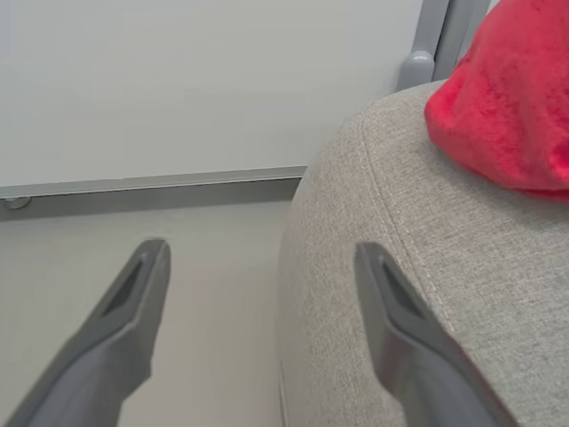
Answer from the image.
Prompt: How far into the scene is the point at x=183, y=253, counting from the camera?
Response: 0.628 meters

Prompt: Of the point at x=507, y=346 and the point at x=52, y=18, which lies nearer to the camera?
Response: the point at x=507, y=346

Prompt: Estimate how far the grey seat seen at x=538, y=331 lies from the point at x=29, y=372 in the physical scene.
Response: 0.514 meters

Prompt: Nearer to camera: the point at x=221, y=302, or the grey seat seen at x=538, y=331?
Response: the grey seat seen at x=538, y=331

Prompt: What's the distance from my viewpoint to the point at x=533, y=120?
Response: 0.180 meters

